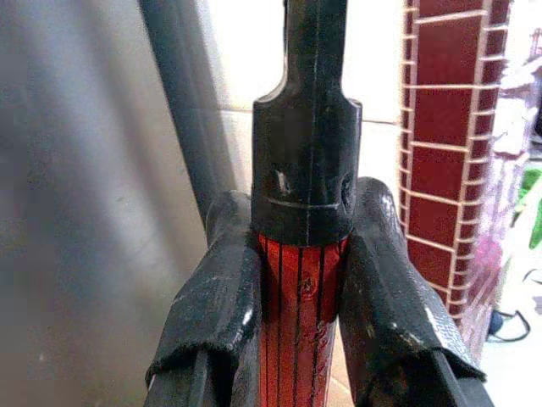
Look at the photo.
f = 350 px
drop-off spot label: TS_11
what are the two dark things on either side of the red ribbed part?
gripper fingers
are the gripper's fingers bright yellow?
no, they're black
How far does the camera sit from the spot at pixel (363,190) in mm?
Maybe 90 mm.
Who's farther from the camera here, the ribbed red handle @ (297,315) or the spot at pixel (218,80)?
The more distant is the spot at pixel (218,80).
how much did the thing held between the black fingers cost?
can't tell from a photo
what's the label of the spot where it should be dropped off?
the drop-off spot is labelled TS_11.
